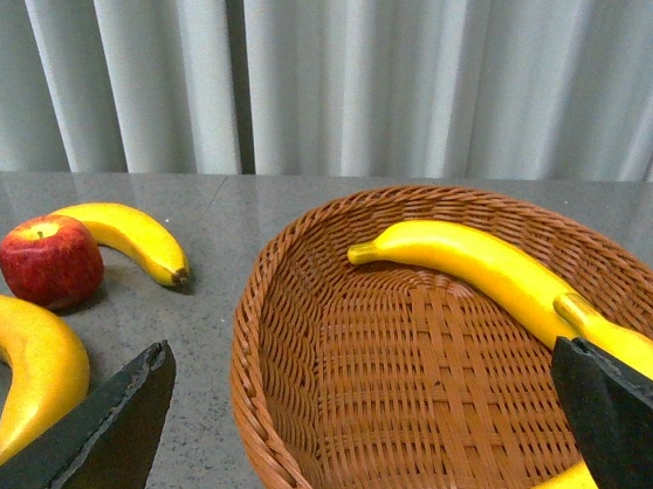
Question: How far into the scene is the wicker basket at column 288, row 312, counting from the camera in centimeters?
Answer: 30.8 centimeters

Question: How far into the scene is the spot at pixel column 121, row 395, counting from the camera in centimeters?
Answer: 7.5 centimeters

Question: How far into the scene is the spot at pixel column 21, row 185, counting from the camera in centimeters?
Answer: 58.6 centimeters

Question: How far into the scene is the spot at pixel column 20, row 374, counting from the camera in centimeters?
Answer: 25.4 centimeters

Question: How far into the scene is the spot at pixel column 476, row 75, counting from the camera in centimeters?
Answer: 58.1 centimeters

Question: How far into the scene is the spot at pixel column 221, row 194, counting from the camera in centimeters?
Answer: 57.0 centimeters

